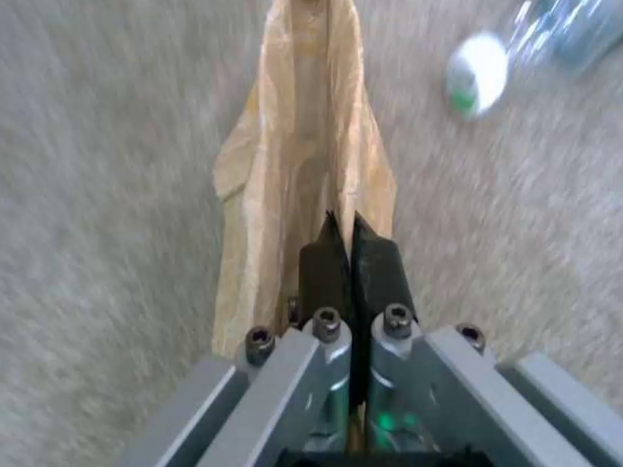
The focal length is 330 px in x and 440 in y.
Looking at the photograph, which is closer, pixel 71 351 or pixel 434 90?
pixel 71 351

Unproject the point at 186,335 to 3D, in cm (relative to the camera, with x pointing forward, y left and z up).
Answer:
(18.6, 7.0, -4.3)

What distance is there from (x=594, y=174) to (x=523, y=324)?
98mm

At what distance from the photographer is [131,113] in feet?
0.698

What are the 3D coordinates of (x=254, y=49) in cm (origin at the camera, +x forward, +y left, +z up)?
(22.7, 3.9, 9.5)

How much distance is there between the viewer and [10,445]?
0.549ft

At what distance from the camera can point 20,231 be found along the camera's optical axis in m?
0.191

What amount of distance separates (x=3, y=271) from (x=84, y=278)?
0.044m

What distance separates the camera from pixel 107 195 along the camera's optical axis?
20.0 centimetres

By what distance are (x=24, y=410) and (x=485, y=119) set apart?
29.9 cm

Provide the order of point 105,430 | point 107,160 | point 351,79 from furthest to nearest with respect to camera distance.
point 107,160 > point 105,430 > point 351,79

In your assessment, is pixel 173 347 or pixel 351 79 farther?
pixel 173 347

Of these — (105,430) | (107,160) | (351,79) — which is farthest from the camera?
(107,160)

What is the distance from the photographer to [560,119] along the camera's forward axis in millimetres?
228

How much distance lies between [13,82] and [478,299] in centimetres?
30.5

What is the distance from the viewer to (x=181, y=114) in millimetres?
215

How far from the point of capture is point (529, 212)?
0.211 metres

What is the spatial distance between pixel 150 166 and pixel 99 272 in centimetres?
5.6

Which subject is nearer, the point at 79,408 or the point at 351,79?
the point at 351,79

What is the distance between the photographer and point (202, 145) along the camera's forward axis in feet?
0.689

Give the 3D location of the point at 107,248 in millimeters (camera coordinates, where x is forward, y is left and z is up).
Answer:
(194, 120, -6)

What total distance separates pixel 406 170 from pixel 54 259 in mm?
214

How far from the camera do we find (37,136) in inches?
8.04
